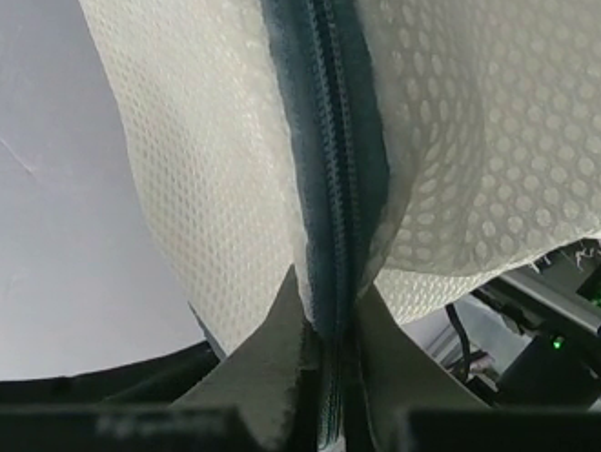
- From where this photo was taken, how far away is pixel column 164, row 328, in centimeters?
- Roughly 73.2 cm
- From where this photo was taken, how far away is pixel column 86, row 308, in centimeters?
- Roughly 68.3 cm
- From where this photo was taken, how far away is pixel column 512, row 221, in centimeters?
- Roughly 14.9 cm
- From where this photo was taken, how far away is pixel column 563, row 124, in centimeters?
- Roughly 14.6 cm
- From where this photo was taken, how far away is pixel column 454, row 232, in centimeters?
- Roughly 14.7 cm
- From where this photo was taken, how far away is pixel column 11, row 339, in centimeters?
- Roughly 66.1 cm
